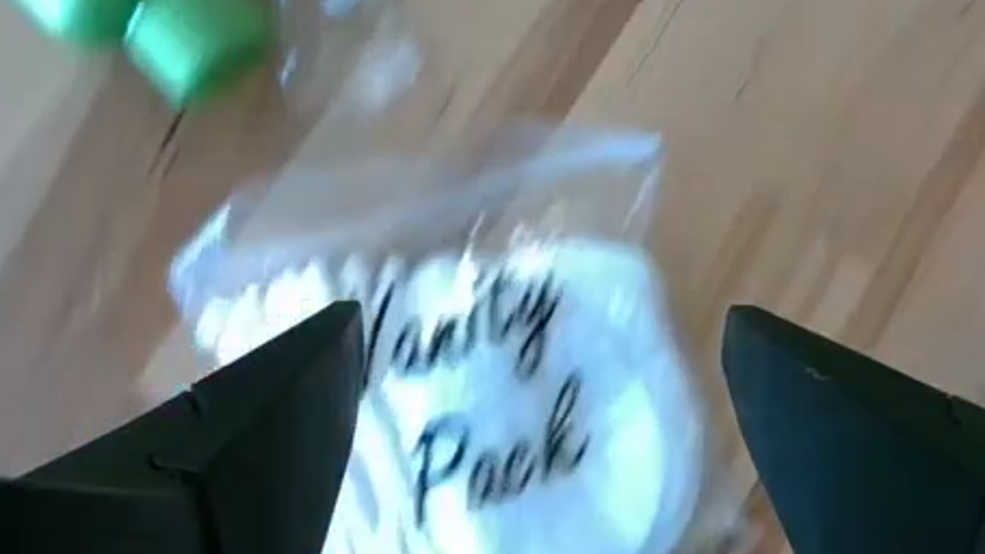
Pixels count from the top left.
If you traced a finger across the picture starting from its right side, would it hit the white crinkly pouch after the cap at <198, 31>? No.
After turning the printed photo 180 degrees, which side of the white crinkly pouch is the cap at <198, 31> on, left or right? Right.
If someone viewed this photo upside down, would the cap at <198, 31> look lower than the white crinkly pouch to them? Yes.
